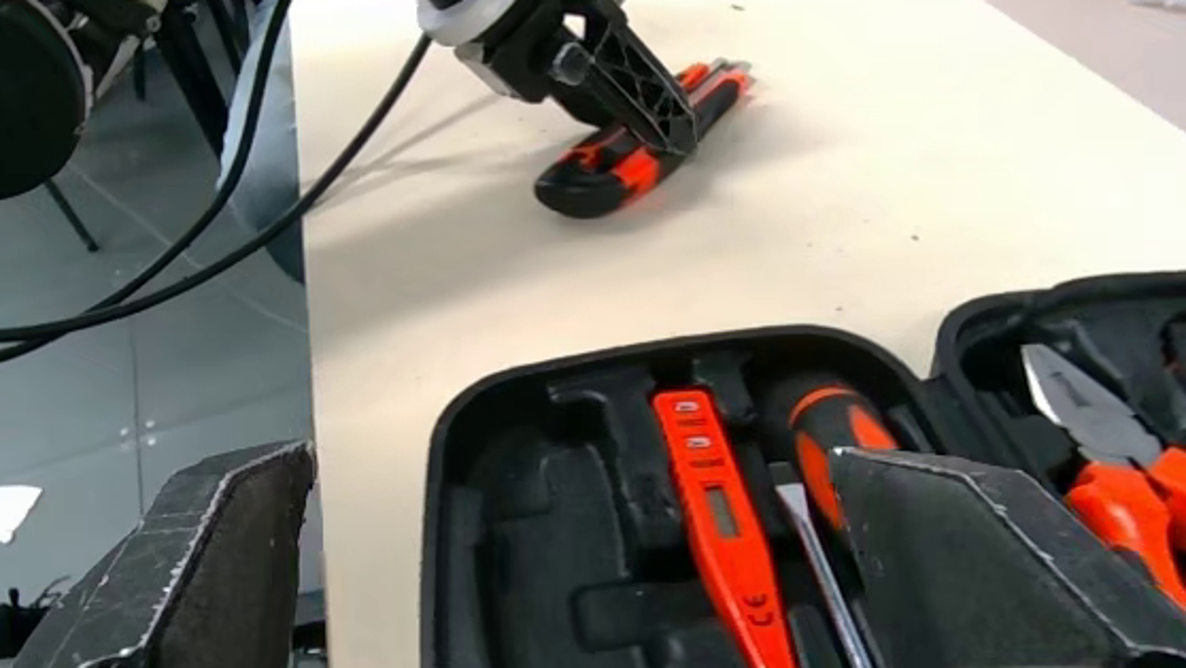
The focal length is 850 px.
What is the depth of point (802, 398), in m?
0.248
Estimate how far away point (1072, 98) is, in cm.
37.9
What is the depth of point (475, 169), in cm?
38.4
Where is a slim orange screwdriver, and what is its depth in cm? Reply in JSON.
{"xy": [719, 558], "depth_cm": 21.2}
